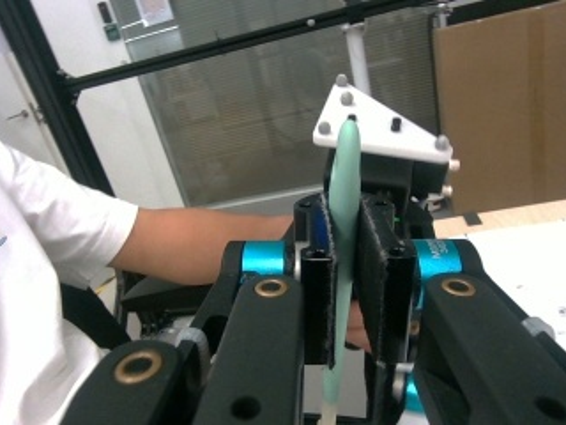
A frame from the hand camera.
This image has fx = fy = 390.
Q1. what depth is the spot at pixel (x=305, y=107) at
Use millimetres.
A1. 2454

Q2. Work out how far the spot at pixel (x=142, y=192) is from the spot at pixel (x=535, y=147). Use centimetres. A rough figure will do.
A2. 240

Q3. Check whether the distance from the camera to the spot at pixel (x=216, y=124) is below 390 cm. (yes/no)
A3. Yes.

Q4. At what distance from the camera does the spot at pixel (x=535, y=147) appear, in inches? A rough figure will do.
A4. 63

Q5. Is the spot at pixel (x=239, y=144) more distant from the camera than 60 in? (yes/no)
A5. Yes.

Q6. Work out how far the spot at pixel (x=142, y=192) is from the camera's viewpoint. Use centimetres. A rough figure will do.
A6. 278

